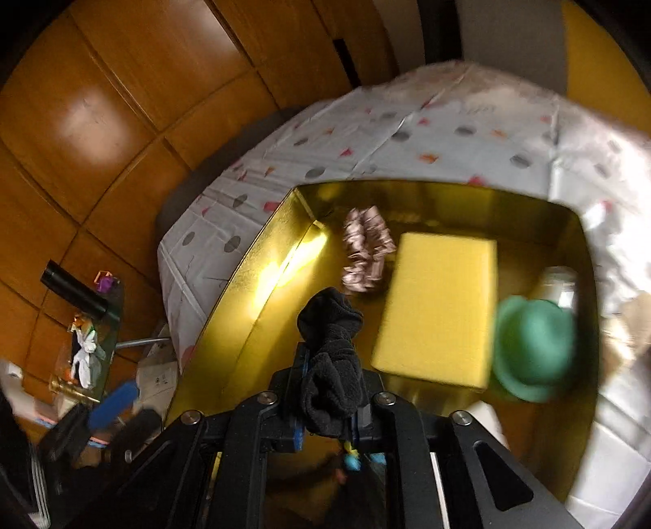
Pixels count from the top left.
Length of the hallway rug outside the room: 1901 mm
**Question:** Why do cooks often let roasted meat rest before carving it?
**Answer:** Resting helps the meat keep more of its juices when it is cut.

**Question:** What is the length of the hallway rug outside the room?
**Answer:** 1901 mm

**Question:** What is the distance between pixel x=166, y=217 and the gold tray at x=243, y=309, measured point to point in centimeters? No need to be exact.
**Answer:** 50

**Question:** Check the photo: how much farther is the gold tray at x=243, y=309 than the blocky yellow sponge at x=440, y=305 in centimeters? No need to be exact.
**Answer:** 8

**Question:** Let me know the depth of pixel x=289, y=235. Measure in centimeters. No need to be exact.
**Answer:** 25

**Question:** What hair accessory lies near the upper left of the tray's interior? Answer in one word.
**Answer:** Scrunchie

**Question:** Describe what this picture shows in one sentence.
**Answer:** A black gripper holds a dark fuzzy cloth item over a shiny gold tray containing a yellow block, a shiny scrunchie and a green cup-like object, on a table with a spotted cover.

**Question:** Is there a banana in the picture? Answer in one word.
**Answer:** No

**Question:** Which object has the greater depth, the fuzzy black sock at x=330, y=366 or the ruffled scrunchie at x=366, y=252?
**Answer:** ruffled scrunchie

